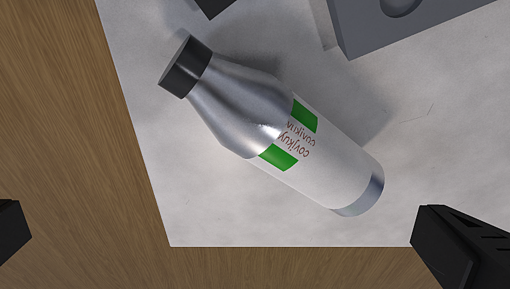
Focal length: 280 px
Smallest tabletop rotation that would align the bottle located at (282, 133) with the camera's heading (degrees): 48°
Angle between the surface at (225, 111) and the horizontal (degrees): 22°
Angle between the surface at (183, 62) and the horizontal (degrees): 32°
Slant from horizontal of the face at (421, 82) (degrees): 0°
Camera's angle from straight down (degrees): 41°
